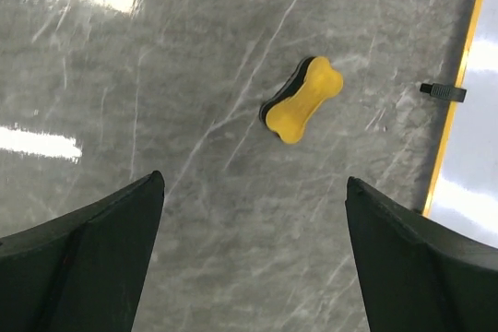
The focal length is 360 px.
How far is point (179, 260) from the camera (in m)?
0.31
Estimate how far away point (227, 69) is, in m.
0.28
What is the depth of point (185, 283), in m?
0.31
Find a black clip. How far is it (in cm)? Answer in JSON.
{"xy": [444, 92], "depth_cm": 34.0}
